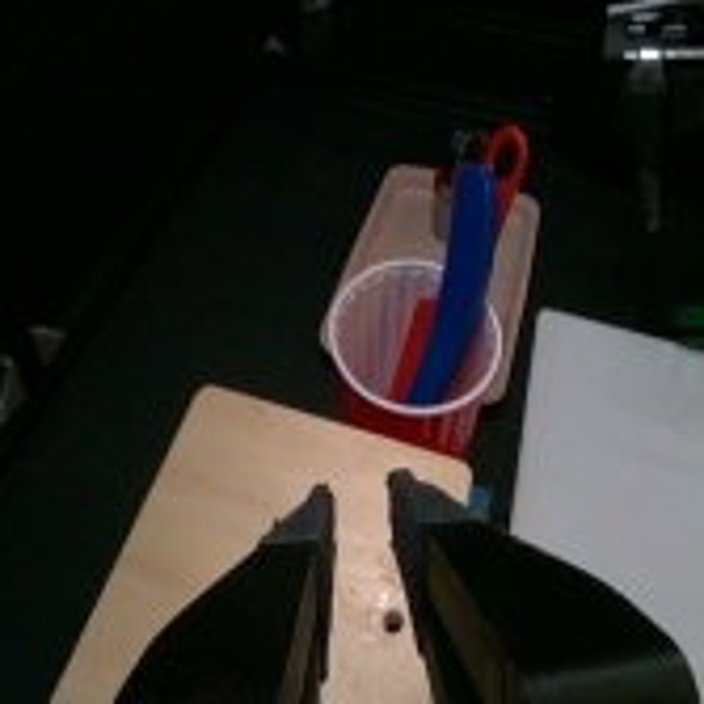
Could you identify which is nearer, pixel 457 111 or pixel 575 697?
pixel 575 697

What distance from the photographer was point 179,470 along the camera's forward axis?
0.333 m

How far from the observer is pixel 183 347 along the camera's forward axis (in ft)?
1.767

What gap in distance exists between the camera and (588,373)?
505 mm

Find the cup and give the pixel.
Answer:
(427,318)

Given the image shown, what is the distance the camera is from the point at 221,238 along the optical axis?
60.8 cm

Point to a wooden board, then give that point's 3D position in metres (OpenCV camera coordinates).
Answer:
(187,550), at (-0.077, 0.069, 0.305)

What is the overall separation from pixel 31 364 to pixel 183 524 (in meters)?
0.285

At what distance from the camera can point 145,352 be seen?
53.8cm

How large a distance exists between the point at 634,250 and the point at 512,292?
126 mm

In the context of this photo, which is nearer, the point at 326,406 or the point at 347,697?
the point at 347,697

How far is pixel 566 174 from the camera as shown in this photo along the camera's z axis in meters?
0.649

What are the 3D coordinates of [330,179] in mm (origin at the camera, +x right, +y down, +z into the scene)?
(-21, -126, 652)

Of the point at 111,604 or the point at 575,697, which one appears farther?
the point at 111,604

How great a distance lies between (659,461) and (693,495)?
0.090 ft

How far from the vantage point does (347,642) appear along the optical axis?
277mm

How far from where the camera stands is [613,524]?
0.432m

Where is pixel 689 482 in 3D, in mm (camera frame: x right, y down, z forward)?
(233, 68, 451)

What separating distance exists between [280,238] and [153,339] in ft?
0.440
